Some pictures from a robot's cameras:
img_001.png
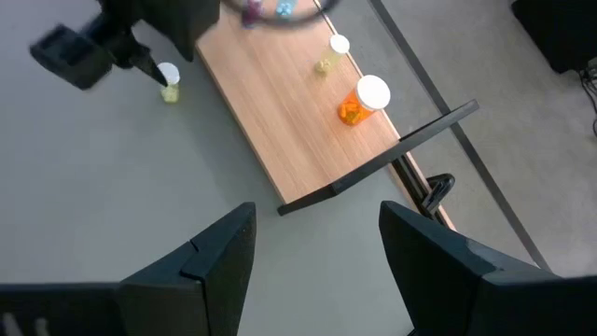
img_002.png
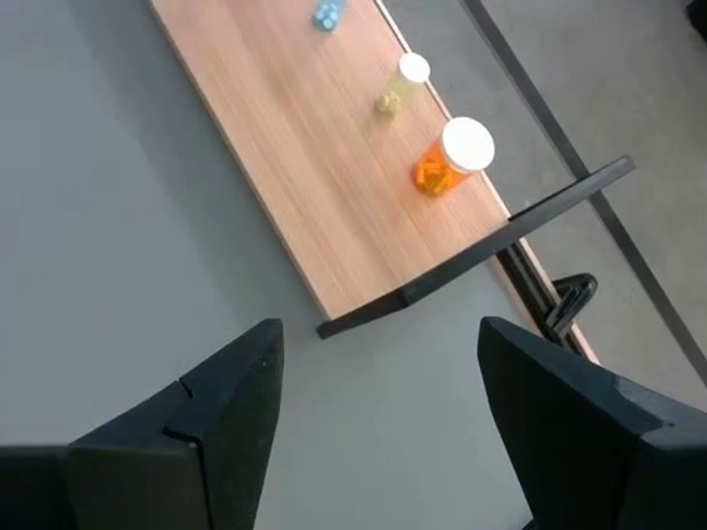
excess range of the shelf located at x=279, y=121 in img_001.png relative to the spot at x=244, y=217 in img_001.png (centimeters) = 30.1
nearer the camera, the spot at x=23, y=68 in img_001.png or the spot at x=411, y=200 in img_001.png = spot at x=23, y=68 in img_001.png
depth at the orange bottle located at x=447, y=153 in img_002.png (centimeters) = 36.3
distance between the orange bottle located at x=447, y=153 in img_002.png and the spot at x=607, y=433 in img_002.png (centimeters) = 31.9
